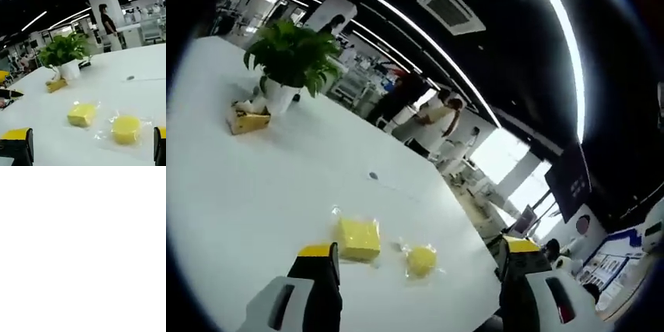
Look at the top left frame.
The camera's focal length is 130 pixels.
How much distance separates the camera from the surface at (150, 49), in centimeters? About 89.4 centimeters.
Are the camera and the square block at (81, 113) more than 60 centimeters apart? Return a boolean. False
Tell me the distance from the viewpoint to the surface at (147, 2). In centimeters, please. About 494.6 centimeters.
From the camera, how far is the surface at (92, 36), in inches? About 216.6 inches.
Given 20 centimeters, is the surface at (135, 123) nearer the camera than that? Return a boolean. False
